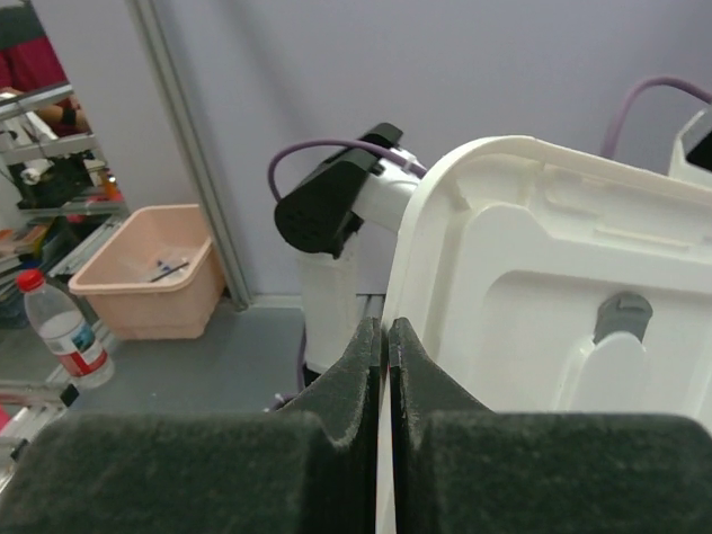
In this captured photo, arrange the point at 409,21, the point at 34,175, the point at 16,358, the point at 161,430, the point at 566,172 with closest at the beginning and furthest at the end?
the point at 161,430 < the point at 566,172 < the point at 409,21 < the point at 34,175 < the point at 16,358

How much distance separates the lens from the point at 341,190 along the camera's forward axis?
42.6 centimetres

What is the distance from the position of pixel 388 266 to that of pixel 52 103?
33.26 inches

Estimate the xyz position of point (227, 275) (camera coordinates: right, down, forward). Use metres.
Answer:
(-0.240, 0.016, 0.934)

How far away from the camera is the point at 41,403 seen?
32.98 inches

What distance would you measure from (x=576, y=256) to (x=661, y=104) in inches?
25.66

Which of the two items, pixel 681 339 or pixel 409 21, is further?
pixel 409 21

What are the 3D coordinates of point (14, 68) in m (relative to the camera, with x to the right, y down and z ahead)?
(-0.733, -0.428, 1.094)

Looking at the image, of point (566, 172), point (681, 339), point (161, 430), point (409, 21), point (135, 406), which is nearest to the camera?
point (161, 430)

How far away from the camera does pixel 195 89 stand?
772mm

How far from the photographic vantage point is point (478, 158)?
140mm

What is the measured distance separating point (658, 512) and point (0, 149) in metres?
1.332

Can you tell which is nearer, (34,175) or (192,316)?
(192,316)

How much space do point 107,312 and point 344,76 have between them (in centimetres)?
57.4

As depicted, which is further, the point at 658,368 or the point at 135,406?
the point at 135,406

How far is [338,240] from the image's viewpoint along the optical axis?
47.5 centimetres

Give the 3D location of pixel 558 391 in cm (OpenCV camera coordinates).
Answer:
(7.2, 4.4, 16.8)

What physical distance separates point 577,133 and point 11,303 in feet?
9.052

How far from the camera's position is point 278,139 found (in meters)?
0.797

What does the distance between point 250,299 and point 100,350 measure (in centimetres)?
27.0

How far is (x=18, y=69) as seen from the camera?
3.576ft

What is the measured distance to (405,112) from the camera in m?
0.727

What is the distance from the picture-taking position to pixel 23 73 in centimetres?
111.2
